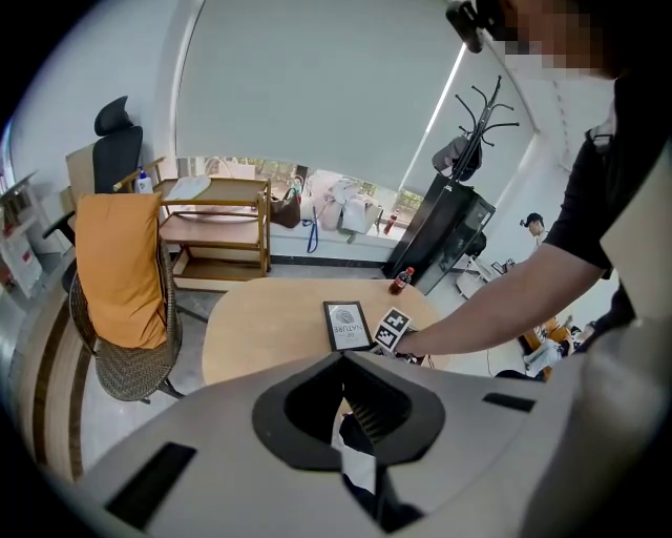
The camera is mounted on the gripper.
[request] I'd like the distance from the camera to pixel <272, 133>. Use inches. Round it.
[reply] 31 in
[request] Tell me the distance from the viewpoint to pixel <337, 267>. Use inches. Round it.
[reply] 58 in
[request] How do the black cabinet and pixel <261, 296> compare, which is closer to the camera?
[reply] pixel <261, 296>
